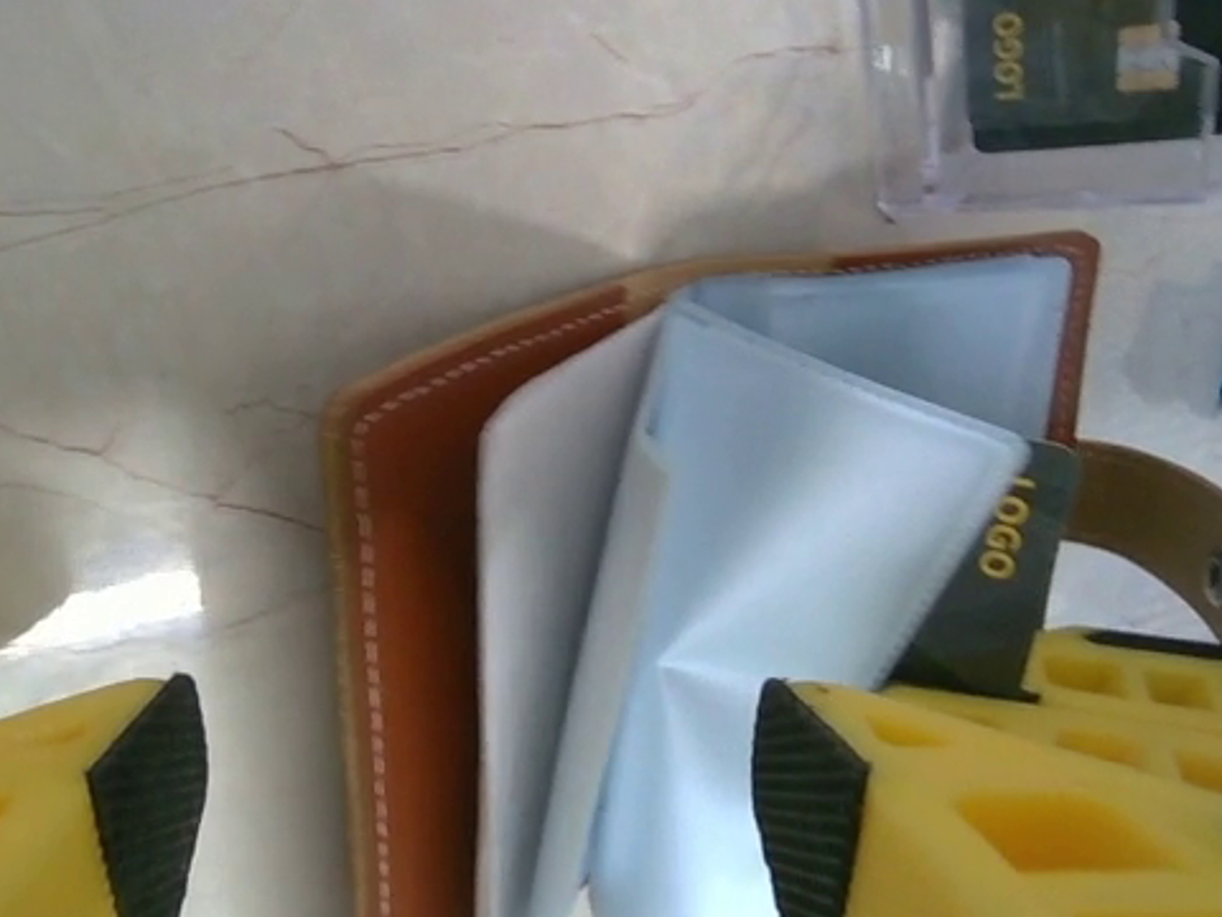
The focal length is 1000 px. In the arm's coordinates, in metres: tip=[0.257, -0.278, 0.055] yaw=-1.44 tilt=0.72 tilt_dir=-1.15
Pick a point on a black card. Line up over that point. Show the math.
Black card: pixel (991, 571)
Where the gripper would land: (275, 588)
Offset right in the picture ≈ 0.085 m
Offset up in the picture ≈ -0.008 m
Picture right, in the arm's axes = (cos(yaw), sin(yaw)) = (cos(-1.44), sin(-1.44)) = (0.130, -0.991)
Picture up, in the arm's axes = (-sin(yaw), cos(yaw)) = (0.991, 0.130)
Move = offset right × picture right + offset up × picture up = 0.085 × (0.130, -0.991) + (-0.008) × (0.991, 0.130) = (0.003, -0.085) m
New position = tip + move = (0.257, -0.278) + (0.003, -0.085) = (0.260, -0.363) m
Distance to move = √(0.003² + (-0.085)²) = 0.085 m
Lined up already (within 0.02 m)? 0.085 ≥ 0.02, so no
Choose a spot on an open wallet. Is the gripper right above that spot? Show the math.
Open wallet: pixel (411, 584)
Where the gripper would land: (275, 588)
Offset right in the picture ≈ 0.014 m
Offset up in the picture ≈ -0.001 m
Picture right, in the arm's axes = (cos(yaw), sin(yaw)) = (cos(-1.44), sin(-1.44)) = (0.130, -0.991)
Picture up, in the arm's axes = (-sin(yaw), cos(yaw)) = (0.991, 0.130)
Move = offset right × picture right + offset up × picture up = 0.014 × (0.130, -0.991) + (-0.001) × (0.991, 0.130) = (0.001, -0.014) m
New position = tip + move = (0.257, -0.278) + (0.001, -0.014) = (0.258, -0.292) m
Distance to move = √(0.001² + (-0.014)²) = 0.014 m
Lined up (within 0.02 m)? 0.014 < 0.02, so yes
